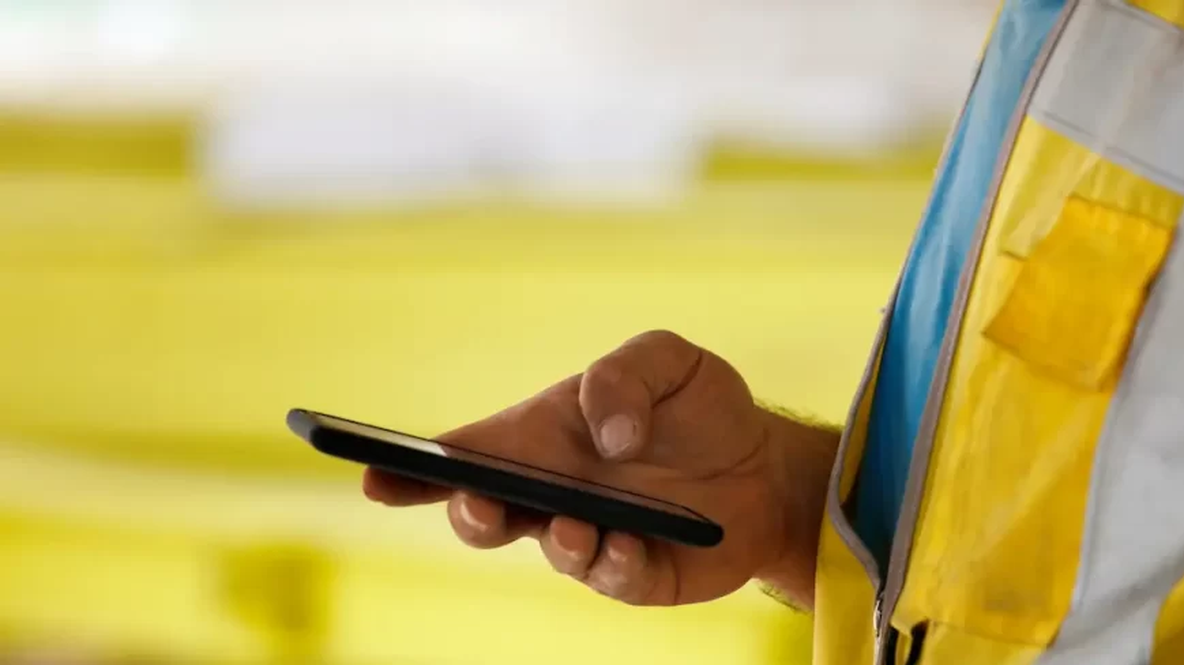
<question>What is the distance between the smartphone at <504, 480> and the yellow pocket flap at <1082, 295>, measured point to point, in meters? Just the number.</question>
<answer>0.201</answer>
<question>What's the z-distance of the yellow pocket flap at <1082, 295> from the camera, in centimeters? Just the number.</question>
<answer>65.2</answer>
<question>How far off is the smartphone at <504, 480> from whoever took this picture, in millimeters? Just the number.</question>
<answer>661</answer>
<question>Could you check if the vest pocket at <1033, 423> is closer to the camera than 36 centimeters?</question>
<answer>No.</answer>
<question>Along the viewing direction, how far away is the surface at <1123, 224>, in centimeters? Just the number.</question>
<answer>64.7</answer>
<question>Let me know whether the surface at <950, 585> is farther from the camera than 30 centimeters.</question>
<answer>Yes.</answer>
